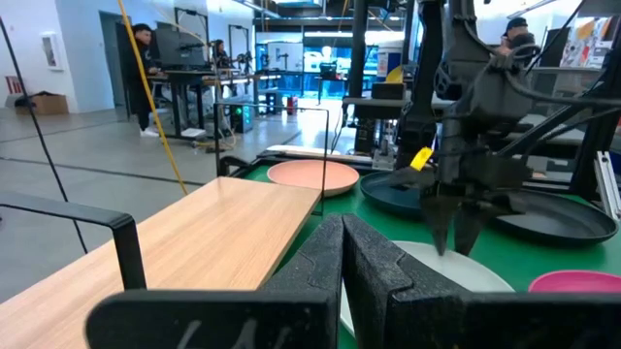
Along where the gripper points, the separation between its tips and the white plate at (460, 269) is 22.7 cm.
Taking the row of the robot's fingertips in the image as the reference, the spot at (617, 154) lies above it.
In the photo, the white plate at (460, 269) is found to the right of the gripper.
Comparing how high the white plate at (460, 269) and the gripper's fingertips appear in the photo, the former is lower.
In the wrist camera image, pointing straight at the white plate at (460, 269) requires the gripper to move down.
